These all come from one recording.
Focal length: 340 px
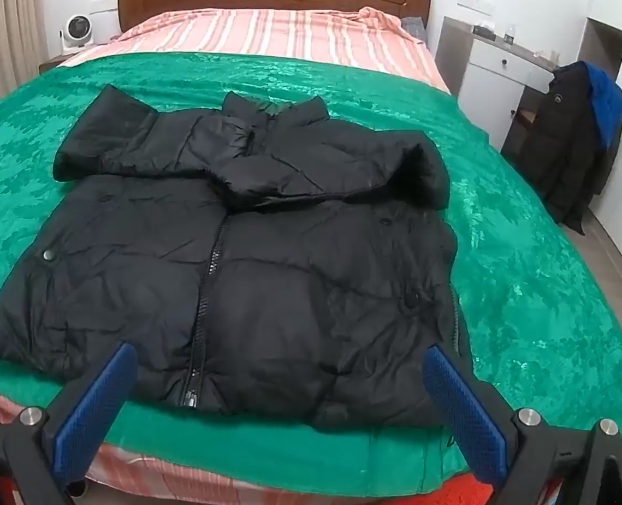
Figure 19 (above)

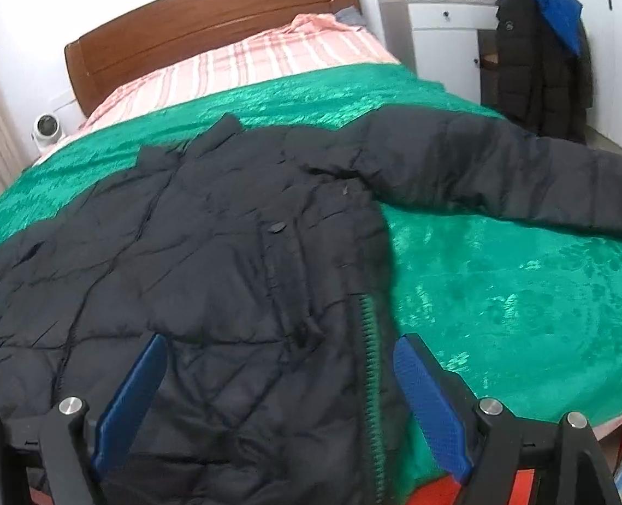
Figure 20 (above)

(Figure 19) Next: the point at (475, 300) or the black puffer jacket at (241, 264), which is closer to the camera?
the black puffer jacket at (241, 264)
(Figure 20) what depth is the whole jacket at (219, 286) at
23 centimeters
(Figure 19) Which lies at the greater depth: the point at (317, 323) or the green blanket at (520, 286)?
the green blanket at (520, 286)
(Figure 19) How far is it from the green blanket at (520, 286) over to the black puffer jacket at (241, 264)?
38 centimeters
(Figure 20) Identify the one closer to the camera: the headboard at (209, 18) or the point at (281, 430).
the point at (281, 430)
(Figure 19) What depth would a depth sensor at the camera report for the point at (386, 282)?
33 centimeters
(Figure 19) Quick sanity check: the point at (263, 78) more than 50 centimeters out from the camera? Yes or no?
yes
